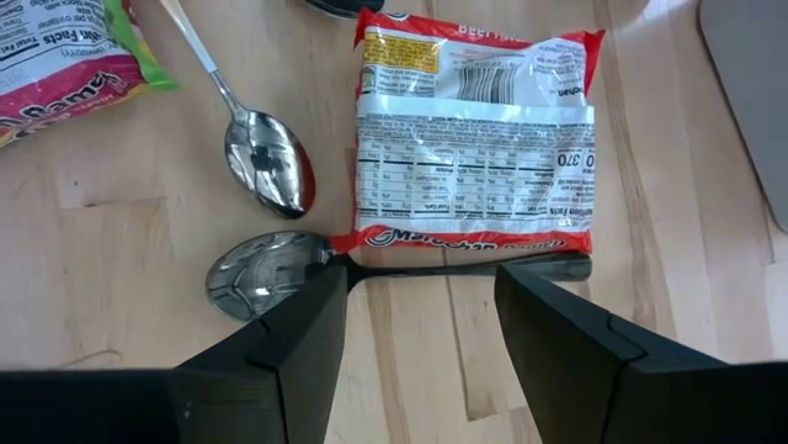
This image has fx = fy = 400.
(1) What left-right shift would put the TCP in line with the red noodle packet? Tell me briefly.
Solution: About 1.1 in right.
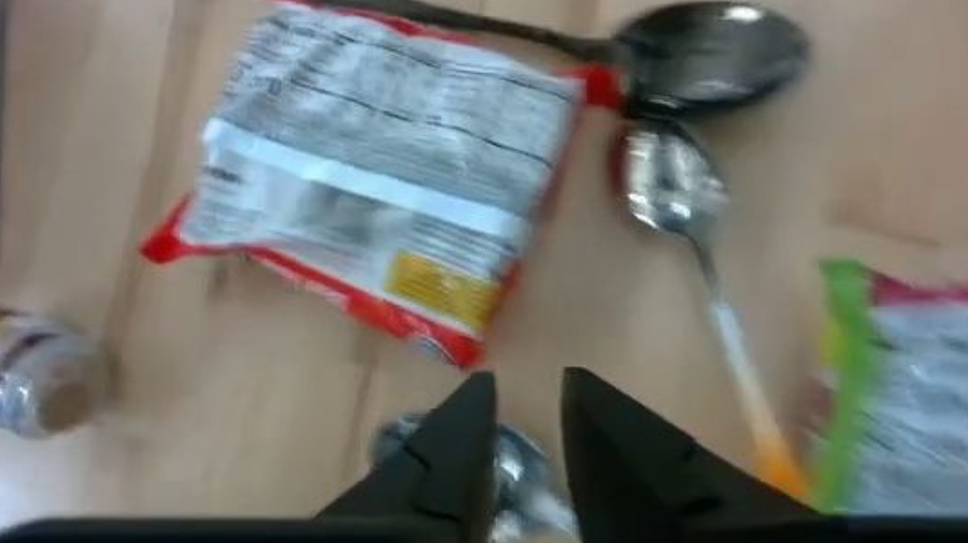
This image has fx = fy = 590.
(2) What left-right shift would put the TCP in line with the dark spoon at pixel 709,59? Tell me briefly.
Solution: About 2.4 in right.
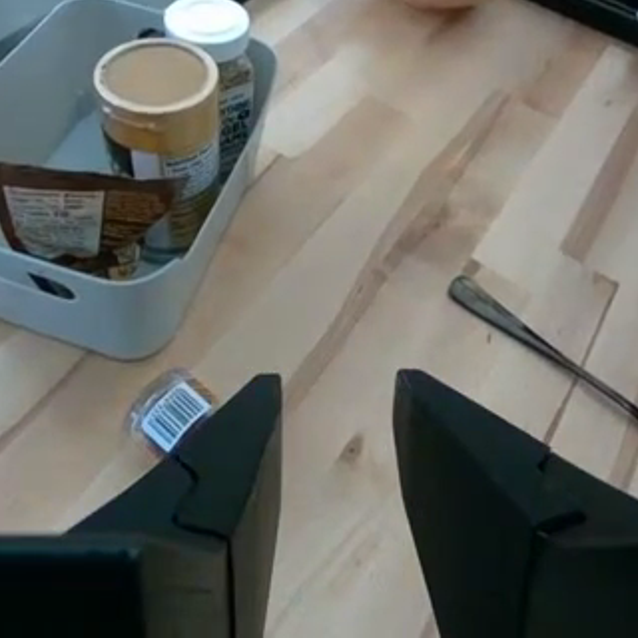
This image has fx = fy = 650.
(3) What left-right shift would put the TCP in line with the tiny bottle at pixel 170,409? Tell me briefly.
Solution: About 2.3 in left.
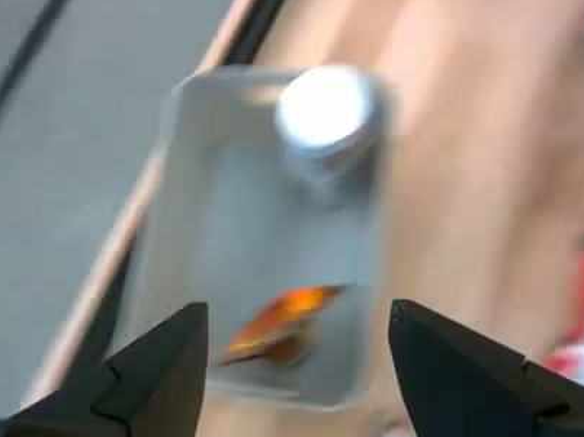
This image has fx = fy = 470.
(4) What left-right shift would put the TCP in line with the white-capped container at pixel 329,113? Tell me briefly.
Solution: About 1.1 in right.
